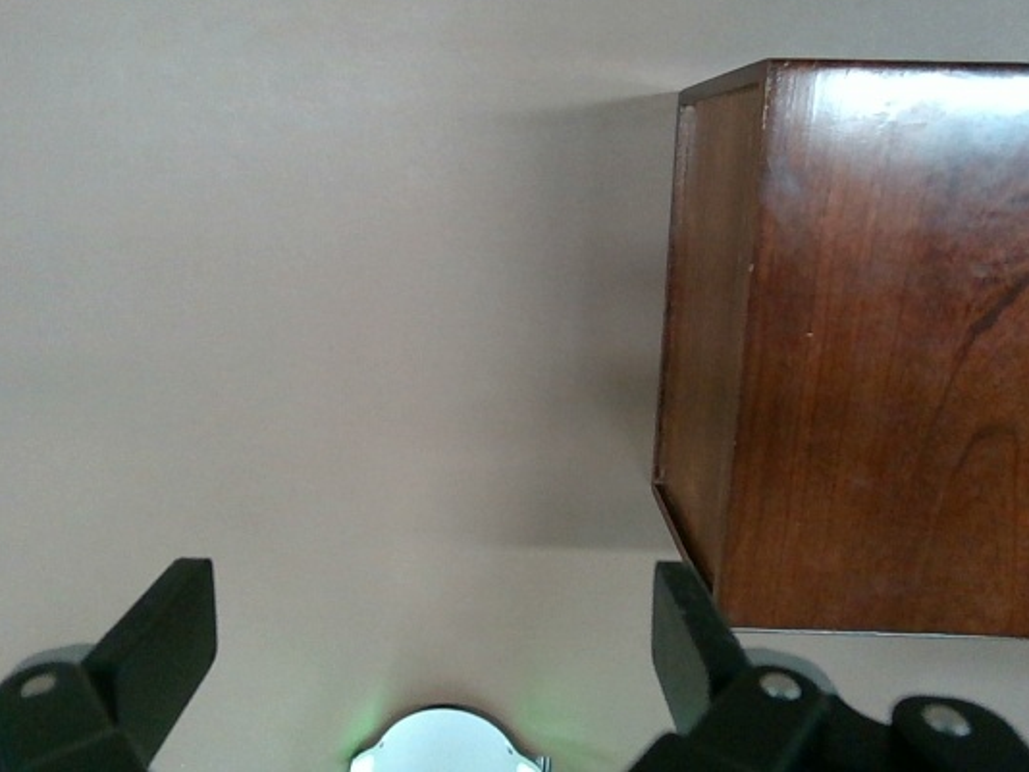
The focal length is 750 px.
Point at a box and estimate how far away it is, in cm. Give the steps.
Position in the image: (898, 349)
Opposite edges: (870, 628), (881, 64)
Span in pixels = sqrt((881 - 870)^2 + (628 - 64)^2) = 564 px
Actual span ≈ 33.7 cm
Depth = focal length * actual span / span in pixels = 750 * 33.7 / 564 = 44.8 cm
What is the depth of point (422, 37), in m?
0.60
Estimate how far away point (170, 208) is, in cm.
63.3
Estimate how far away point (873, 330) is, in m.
0.42
